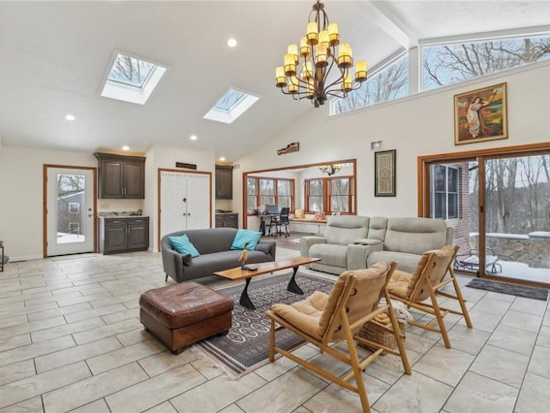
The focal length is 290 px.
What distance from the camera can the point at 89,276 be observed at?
4728mm

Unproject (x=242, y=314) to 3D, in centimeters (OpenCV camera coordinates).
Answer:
(-37, 121, 321)

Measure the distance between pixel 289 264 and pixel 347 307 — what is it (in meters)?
1.97

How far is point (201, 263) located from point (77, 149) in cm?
478

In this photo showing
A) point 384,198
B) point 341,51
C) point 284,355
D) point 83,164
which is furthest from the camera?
point 83,164

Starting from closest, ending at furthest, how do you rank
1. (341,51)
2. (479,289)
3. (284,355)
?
(284,355) < (341,51) < (479,289)

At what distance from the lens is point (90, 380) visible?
2004 mm

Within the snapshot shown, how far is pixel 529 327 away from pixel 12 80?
287 inches

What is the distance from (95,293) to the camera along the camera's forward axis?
389 centimetres

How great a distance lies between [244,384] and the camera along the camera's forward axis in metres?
1.99

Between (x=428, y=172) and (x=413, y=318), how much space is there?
10.0ft

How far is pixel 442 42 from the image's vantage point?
4.97 metres

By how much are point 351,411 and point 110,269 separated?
497 centimetres

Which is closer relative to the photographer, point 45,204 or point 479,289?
point 479,289

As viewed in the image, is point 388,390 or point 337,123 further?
point 337,123

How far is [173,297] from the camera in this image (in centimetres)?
266

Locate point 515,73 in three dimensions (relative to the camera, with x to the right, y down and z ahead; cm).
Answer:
(348, -193, 423)

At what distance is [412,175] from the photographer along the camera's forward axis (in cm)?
530

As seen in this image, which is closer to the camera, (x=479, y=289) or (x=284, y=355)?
(x=284, y=355)

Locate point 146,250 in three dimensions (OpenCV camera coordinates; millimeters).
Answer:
(-3266, 1118, 7210)

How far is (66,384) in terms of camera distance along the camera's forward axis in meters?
1.96

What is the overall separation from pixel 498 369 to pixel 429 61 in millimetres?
4987

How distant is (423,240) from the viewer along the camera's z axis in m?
4.53
